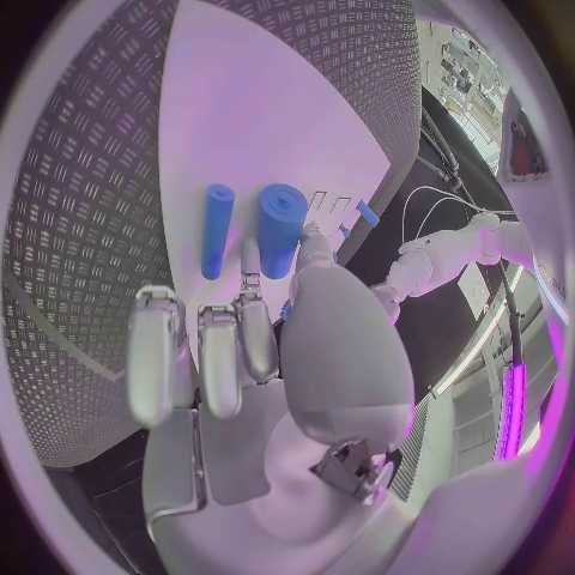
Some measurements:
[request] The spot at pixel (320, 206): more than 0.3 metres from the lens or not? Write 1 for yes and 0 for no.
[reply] 0
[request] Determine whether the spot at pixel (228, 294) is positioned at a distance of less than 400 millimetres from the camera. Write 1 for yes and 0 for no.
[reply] 1
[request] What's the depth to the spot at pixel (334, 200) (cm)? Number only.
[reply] 15.8
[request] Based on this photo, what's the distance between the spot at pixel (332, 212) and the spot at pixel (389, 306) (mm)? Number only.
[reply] 264
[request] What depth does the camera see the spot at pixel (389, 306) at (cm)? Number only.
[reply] 32.4
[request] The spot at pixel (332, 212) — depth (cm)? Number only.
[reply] 17.5
